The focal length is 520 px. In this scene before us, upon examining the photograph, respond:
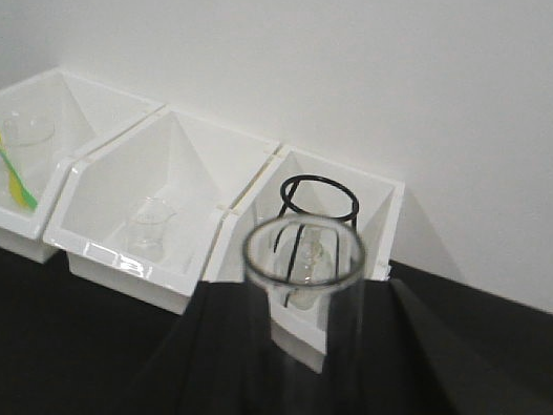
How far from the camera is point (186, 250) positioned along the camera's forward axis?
0.62 m

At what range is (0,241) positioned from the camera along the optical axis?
55.5cm

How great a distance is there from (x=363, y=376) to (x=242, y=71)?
22.08 inches

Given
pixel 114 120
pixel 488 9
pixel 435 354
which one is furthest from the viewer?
pixel 114 120

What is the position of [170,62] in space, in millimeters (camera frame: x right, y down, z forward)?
(-130, -179, 639)

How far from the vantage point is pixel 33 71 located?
711 millimetres

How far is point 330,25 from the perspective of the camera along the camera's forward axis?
0.56m

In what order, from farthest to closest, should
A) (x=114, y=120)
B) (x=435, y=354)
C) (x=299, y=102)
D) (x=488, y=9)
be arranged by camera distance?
(x=114, y=120) > (x=299, y=102) > (x=488, y=9) > (x=435, y=354)

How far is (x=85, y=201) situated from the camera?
52.9cm

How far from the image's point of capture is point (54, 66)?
69.7 centimetres

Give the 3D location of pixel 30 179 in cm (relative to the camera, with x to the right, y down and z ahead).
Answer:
(-27.5, -3.2, 59.8)

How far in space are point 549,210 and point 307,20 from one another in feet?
1.13

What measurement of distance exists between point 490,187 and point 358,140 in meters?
0.16

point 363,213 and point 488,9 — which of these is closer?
point 488,9

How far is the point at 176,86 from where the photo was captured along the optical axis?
0.65 m

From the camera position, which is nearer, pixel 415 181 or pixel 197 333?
pixel 197 333

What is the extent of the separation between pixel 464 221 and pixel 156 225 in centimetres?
36.4

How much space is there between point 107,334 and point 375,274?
0.831ft

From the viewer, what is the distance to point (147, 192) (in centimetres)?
66.1

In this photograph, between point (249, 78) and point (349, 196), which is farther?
point (249, 78)

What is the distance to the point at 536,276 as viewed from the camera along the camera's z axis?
0.63 metres

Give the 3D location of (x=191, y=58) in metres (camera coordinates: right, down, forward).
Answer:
(-0.103, -0.181, 0.628)

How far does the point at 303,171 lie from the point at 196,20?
0.716 ft
